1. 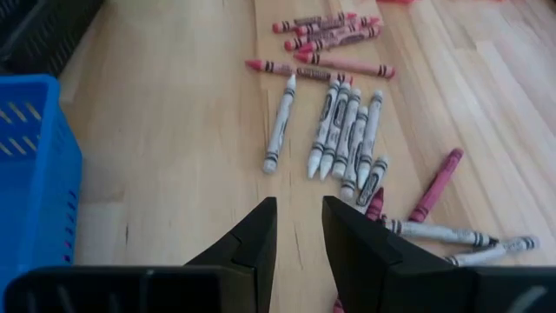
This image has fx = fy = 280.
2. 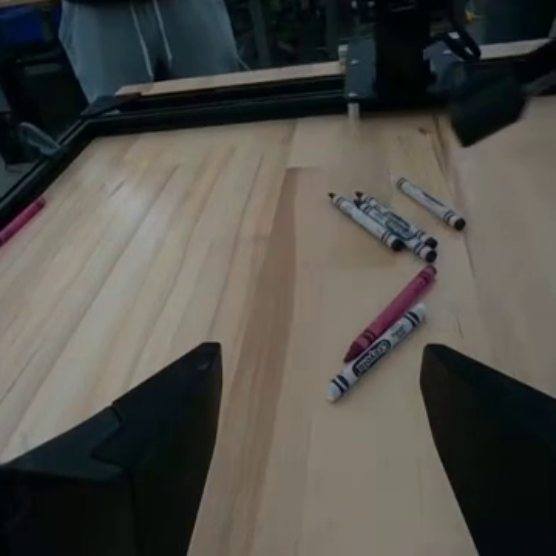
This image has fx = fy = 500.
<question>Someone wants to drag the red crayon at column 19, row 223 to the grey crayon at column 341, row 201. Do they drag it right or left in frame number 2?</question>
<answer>Right</answer>
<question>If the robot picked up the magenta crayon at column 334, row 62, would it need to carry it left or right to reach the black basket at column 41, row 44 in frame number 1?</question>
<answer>Left</answer>
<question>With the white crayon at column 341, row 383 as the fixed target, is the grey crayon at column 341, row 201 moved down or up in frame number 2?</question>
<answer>Down</answer>
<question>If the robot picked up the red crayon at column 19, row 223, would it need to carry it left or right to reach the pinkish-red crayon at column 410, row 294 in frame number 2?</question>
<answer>Right</answer>
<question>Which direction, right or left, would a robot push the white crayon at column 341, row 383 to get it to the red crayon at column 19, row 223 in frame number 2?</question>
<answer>Left</answer>
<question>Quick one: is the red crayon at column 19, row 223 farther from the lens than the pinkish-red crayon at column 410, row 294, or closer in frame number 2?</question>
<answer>Farther</answer>
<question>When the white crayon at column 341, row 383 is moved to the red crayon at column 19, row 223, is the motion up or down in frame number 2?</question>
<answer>Up</answer>
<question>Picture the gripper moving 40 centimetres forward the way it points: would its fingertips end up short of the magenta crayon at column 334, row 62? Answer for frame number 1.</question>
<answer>No</answer>
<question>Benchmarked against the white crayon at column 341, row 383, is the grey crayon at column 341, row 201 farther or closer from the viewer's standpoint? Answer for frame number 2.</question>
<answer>Farther</answer>
